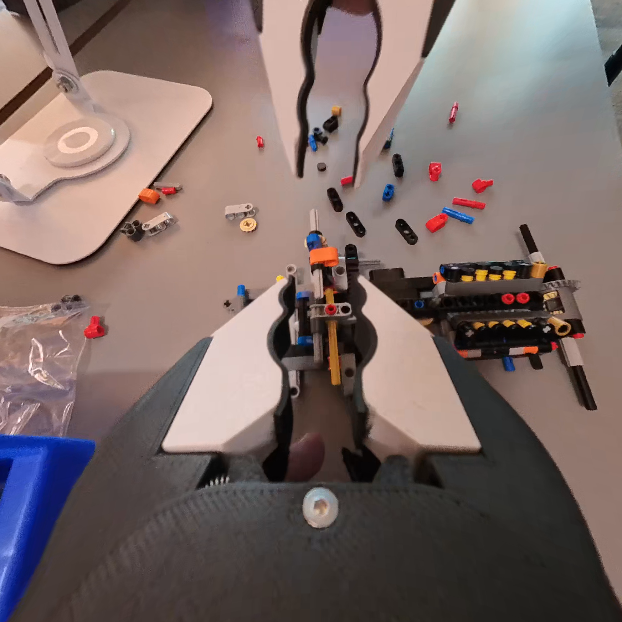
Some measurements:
(1) Compute the norm of the vector from the surface at column 385, row 168 to the surface at column 394, row 42. In centimeters, please.
Solution: Roughly 12.2 cm.
(2) Please tell me the depth of the surface at column 263, row 388 as seen from the camera. In centimeters, please.
Solution: Roughly 7.7 cm.
(3) Would you say the surface at column 389, row 315 lies more than 4 cm from where the camera is?
Solution: Yep.
(4) I want the one farther from the camera, the surface at column 147, row 382 or the surface at column 37, row 293.
Solution: The surface at column 37, row 293.
